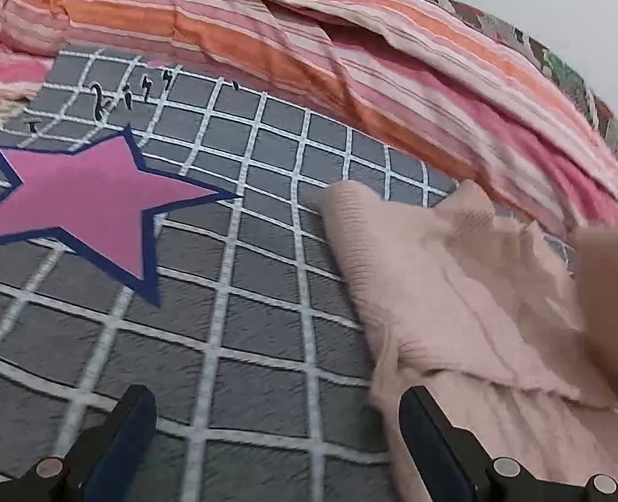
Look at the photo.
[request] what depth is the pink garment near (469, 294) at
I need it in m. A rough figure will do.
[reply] Approximately 0.25 m.
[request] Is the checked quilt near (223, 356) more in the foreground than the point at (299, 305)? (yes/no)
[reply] yes
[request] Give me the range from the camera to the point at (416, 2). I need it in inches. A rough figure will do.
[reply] Around 15 in.
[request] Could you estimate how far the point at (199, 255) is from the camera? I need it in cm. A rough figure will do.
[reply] 19 cm from the camera.
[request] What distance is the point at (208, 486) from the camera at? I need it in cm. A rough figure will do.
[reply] The point at (208, 486) sits about 10 cm away.
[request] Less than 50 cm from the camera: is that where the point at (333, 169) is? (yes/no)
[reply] yes
